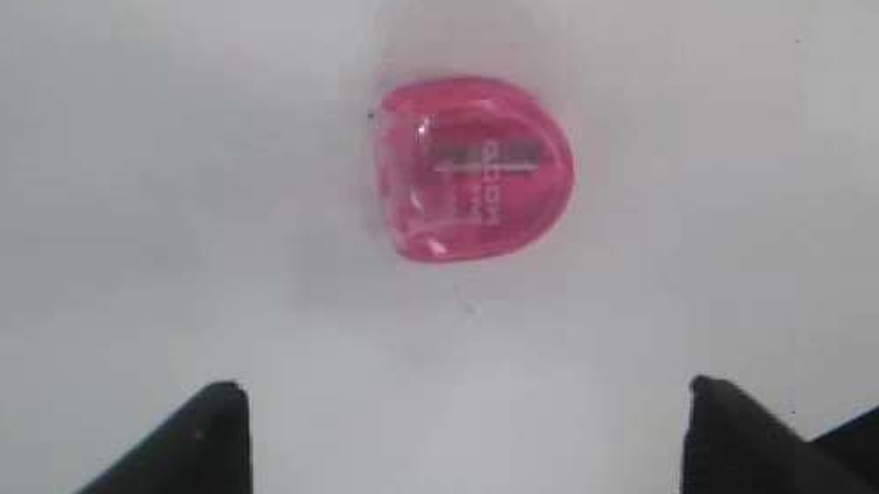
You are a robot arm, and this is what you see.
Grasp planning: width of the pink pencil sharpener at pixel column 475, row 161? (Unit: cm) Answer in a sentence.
Side to side, the width of the pink pencil sharpener at pixel column 475, row 161 is about 4.0 centimetres.
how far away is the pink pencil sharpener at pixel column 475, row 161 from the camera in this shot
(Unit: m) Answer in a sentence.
The camera sees the pink pencil sharpener at pixel column 475, row 161 at a depth of 0.179 metres.
